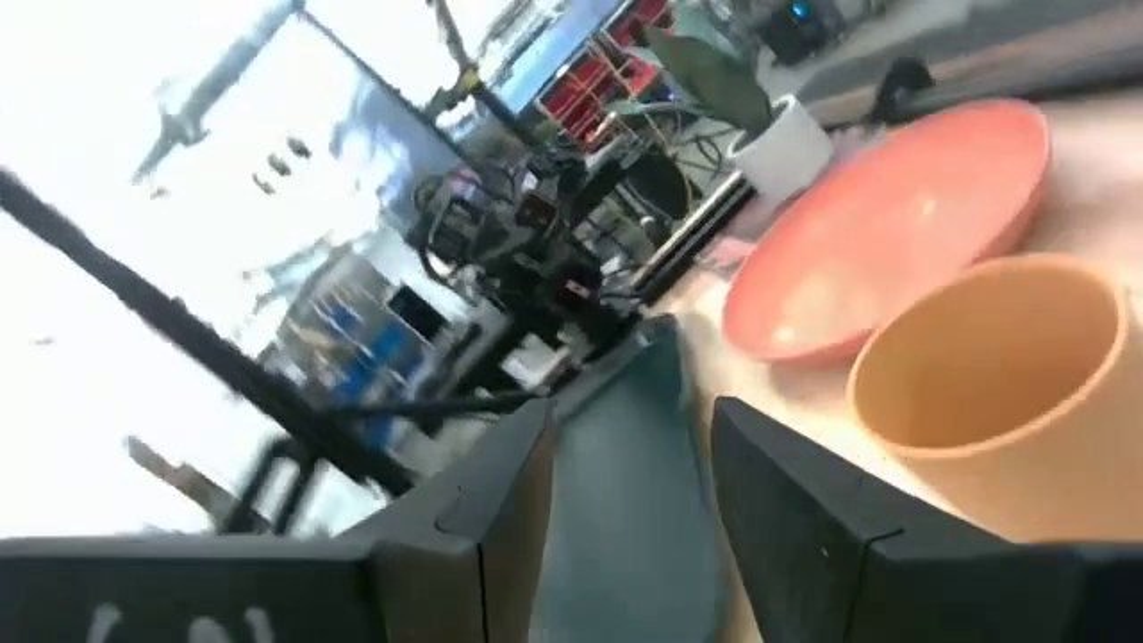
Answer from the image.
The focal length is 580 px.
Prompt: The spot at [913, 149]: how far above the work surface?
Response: 0.022 m

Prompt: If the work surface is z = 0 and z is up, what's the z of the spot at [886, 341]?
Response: 0.100 m

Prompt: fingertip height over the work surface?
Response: 0.191 m

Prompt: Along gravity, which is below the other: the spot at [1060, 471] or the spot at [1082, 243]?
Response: the spot at [1082, 243]

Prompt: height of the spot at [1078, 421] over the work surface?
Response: 0.096 m

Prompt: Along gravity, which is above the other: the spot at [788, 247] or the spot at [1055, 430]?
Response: the spot at [1055, 430]

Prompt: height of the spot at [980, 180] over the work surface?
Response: 0.000 m

